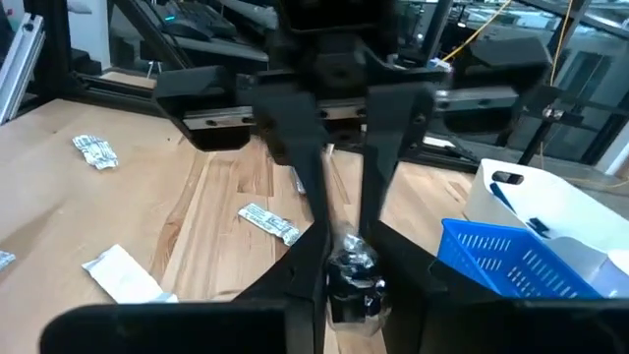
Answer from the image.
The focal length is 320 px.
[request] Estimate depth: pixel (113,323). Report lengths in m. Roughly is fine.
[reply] 0.03 m
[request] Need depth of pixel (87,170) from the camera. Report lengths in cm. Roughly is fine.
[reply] 33 cm
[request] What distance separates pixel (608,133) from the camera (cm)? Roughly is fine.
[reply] 400 cm
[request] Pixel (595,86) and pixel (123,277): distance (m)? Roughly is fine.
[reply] 4.86 m
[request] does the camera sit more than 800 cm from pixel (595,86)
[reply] no
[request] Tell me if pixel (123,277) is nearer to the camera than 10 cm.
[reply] no
